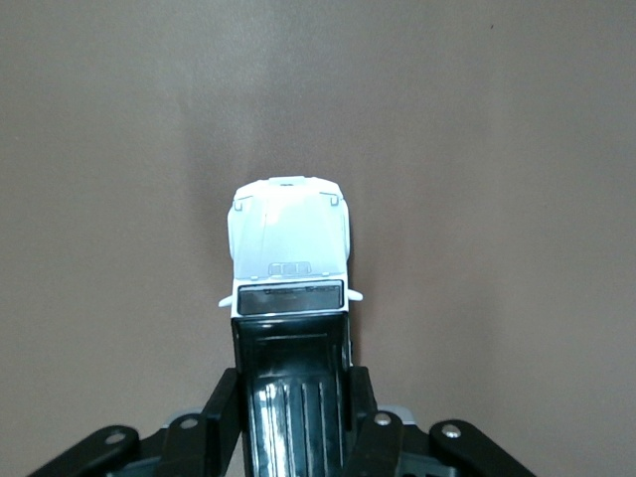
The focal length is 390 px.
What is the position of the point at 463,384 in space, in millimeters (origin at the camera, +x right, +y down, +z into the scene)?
(72, 72, 194)

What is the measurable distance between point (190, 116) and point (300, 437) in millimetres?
144

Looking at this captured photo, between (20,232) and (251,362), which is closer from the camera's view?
(251,362)

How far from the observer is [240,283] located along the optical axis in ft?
0.480

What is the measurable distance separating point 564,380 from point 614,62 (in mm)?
157

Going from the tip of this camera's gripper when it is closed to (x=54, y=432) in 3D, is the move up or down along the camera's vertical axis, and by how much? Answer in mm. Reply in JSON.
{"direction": "down", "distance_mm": 32}

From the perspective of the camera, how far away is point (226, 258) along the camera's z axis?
7.22 inches

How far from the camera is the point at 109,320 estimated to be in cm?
18.4

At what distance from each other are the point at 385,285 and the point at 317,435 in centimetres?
7.6

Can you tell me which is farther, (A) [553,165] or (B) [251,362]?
(A) [553,165]

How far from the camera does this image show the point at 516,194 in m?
0.185

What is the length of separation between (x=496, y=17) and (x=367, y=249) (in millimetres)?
123

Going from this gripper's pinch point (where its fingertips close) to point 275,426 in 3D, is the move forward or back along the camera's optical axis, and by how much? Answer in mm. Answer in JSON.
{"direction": "back", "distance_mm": 25}

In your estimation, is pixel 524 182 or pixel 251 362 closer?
pixel 251 362

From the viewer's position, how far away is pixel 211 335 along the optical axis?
0.187 meters

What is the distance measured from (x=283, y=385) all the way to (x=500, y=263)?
12.0 cm

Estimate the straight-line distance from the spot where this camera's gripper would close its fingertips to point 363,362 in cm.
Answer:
4.1

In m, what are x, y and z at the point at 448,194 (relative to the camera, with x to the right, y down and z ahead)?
(0.061, -0.023, 0.184)

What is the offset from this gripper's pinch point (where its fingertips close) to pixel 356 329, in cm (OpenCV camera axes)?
(2.8, -2.0, 2.5)

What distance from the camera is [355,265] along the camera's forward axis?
0.186 meters

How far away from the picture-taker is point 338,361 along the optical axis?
5.59 inches

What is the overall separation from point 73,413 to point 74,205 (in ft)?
0.338

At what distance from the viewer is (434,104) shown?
17.9 centimetres

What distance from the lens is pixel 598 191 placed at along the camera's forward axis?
18.6cm

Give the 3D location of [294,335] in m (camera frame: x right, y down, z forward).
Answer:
(-0.010, 0.034, 0.140)
